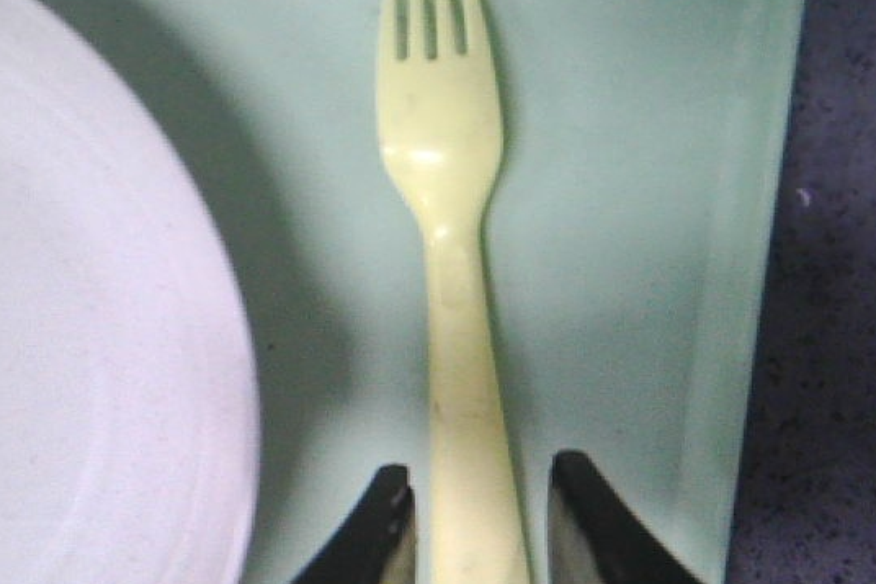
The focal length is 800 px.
Q: how much left or right till im lined up with the plate at (110, 391)
Reply in plain English.
A: Roughly 3.3 inches to the left.
Q: What is the depth gap between the gripper fingertips and the plate at (110, 391), along the approach direction only? Reply in plain English.
A: 2.4 inches.
